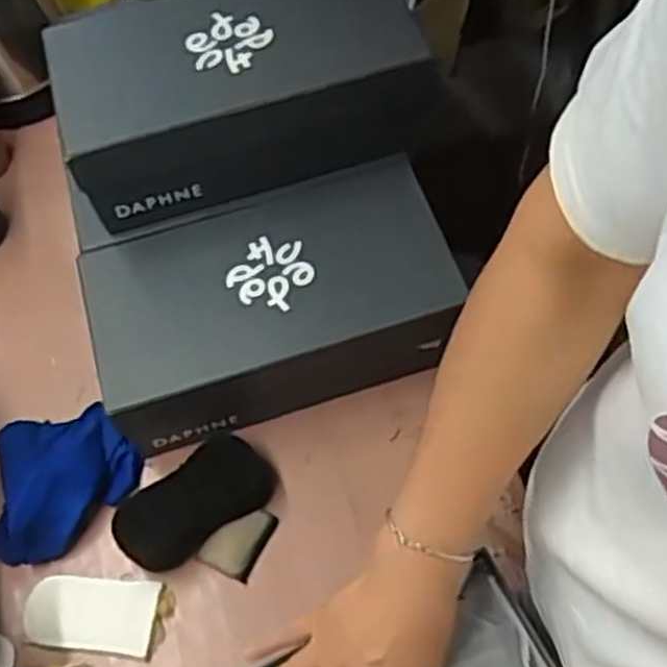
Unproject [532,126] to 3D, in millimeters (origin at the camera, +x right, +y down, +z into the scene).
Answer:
(258, -267, 1063)

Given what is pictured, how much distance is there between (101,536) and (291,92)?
15.30 inches

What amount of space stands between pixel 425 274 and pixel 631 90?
0.334 metres

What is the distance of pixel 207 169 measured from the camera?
0.681 metres

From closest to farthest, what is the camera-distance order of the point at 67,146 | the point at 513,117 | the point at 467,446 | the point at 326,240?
the point at 467,446 → the point at 67,146 → the point at 326,240 → the point at 513,117

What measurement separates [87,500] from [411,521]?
1.089 feet

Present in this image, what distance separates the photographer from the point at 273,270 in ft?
2.221

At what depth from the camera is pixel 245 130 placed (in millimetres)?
661

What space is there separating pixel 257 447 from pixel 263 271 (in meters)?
0.148

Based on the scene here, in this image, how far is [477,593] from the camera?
53.8cm

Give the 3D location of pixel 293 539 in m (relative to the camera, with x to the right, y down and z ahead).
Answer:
(-0.032, 0.166, 0.651)

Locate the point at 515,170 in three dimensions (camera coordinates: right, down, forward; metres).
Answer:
(0.244, -0.218, 1.097)

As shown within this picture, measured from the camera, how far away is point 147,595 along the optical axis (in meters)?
0.630

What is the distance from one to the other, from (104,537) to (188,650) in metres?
0.120

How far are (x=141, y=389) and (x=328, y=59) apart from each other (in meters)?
0.296

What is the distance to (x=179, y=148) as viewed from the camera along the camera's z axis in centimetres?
65.5

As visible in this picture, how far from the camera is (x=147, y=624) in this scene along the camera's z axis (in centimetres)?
61.9

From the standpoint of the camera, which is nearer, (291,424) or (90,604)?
(90,604)

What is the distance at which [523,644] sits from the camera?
0.521 metres

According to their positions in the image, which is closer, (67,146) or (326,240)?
(67,146)

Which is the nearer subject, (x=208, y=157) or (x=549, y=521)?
(x=549, y=521)

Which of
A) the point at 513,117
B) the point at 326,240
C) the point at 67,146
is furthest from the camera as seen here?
the point at 513,117

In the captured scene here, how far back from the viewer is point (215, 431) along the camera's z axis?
0.695m
